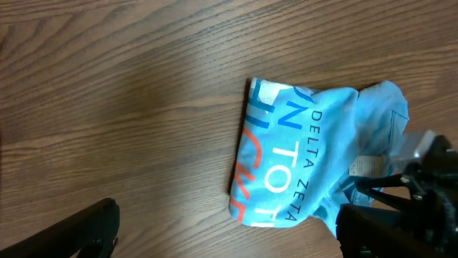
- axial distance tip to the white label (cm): 19
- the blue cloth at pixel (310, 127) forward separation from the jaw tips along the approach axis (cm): 20
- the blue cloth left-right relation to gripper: right
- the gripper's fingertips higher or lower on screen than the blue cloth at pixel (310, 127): lower
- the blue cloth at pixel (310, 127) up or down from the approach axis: down
